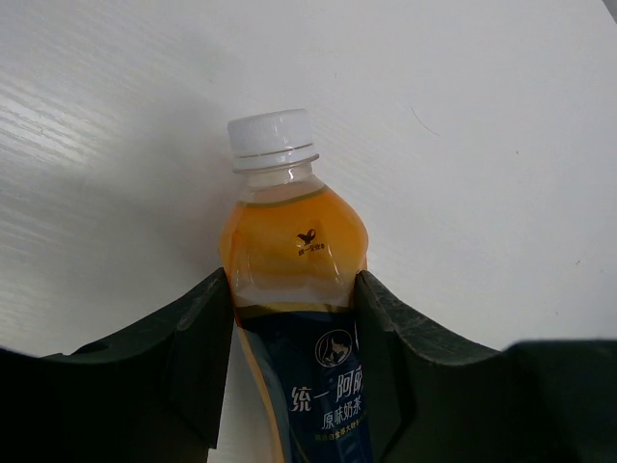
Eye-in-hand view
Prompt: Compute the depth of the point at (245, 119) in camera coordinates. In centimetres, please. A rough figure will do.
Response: 13 centimetres

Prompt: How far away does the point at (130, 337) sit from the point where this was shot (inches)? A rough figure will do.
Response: 3 inches

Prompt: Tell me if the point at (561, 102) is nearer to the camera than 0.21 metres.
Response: Nope

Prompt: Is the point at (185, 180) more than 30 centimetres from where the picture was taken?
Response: Nope

